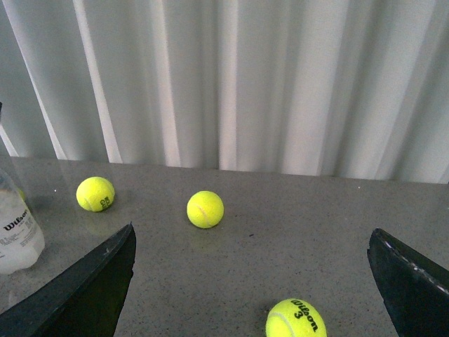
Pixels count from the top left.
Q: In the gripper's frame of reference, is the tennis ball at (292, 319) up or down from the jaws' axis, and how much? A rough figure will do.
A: down: 22 cm
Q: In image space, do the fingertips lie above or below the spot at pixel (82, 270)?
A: above
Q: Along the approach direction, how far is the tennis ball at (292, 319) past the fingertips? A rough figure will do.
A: 11 cm
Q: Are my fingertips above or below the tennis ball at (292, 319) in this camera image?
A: above
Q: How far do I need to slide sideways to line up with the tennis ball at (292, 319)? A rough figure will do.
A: right: 6 cm
